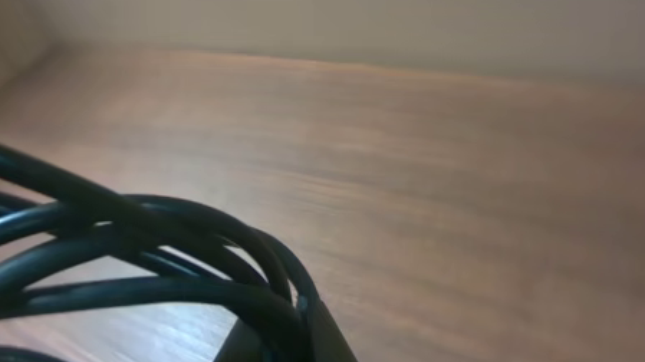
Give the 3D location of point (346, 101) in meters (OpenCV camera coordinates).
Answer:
(0.034, -0.115, 0.670)

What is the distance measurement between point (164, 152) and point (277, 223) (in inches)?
9.31

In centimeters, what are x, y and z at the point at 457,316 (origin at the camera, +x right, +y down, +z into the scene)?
(12.2, 12.3, 44.3)

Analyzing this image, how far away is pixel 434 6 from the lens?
0.617 meters

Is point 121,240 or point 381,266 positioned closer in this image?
point 121,240

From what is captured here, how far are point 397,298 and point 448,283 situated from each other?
0.052 m

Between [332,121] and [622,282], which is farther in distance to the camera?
[332,121]

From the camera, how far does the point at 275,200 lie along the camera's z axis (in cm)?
57.2

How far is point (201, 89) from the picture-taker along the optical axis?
0.758m

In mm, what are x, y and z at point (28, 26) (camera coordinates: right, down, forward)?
(-631, -330, 929)

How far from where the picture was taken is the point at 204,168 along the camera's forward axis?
63.2 cm

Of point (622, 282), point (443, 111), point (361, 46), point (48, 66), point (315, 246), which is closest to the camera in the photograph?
point (622, 282)

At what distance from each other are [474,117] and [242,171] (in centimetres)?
30.9

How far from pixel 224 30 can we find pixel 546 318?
0.642 m

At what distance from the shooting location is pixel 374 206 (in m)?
0.541

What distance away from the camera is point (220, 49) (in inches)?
32.63

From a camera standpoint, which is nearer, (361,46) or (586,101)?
(586,101)

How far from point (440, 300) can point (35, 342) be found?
43.1 centimetres

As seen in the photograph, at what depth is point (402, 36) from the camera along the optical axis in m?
0.672

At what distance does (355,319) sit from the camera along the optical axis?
456 millimetres

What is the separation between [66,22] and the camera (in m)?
0.941

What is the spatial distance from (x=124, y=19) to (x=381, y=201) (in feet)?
2.138

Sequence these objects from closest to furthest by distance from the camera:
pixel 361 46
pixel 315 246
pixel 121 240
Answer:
pixel 121 240 → pixel 315 246 → pixel 361 46
